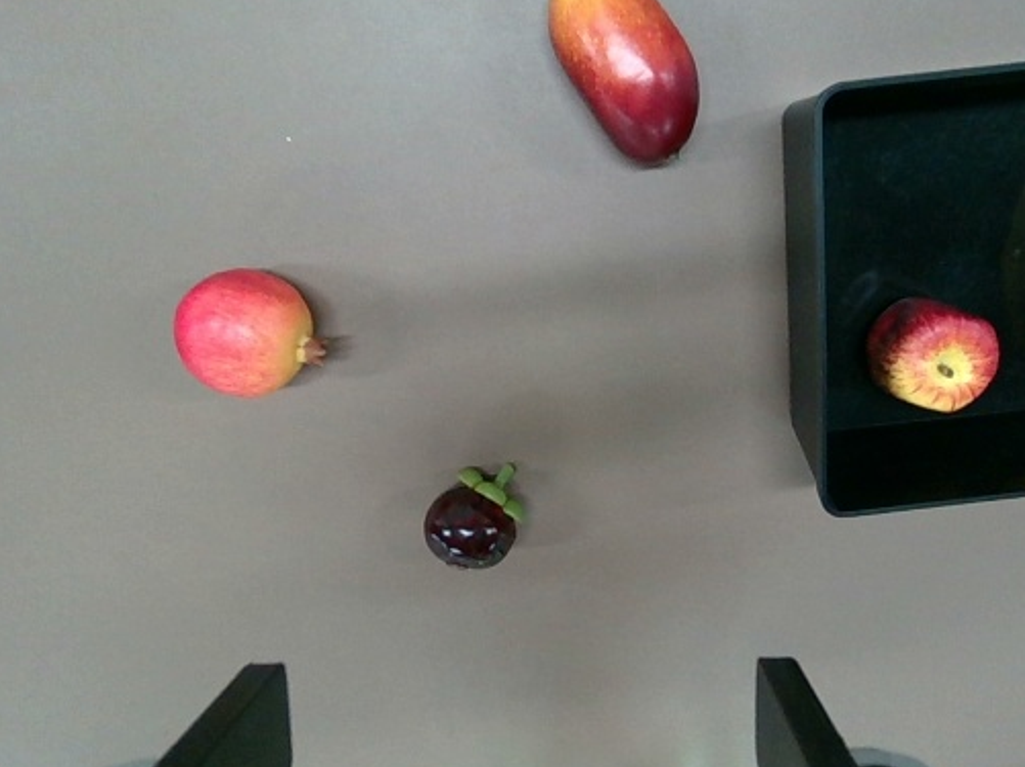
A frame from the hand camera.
Not the length, the width: how wide is the apple at (931,354)?
1) 0.075 metres 2) 0.038 metres
1

